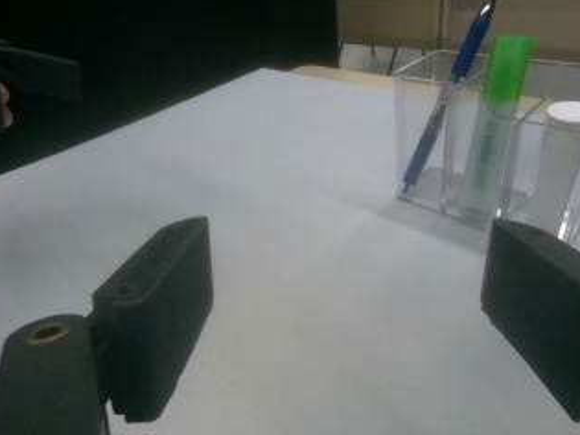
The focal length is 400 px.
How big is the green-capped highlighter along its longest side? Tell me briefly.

I make the green-capped highlighter about 12.2 cm.

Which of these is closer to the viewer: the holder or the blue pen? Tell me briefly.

The holder is in front.

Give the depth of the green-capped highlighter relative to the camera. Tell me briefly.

Its depth is about 25.3 cm.

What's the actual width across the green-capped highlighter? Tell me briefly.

About 2.0 cm.

